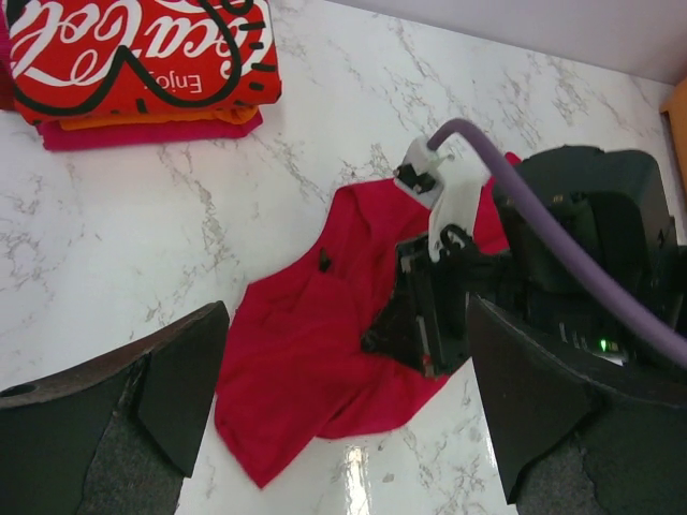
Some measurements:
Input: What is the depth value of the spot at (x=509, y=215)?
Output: Its depth is about 19.8 centimetres.
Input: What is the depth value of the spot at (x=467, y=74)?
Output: Its depth is about 57.3 centimetres.
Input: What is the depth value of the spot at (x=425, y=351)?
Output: Its depth is about 29.0 centimetres.
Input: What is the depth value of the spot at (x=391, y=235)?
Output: Its depth is about 43.3 centimetres.
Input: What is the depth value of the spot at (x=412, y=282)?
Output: Its depth is about 28.2 centimetres.
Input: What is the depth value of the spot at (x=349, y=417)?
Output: Its depth is about 35.2 centimetres.
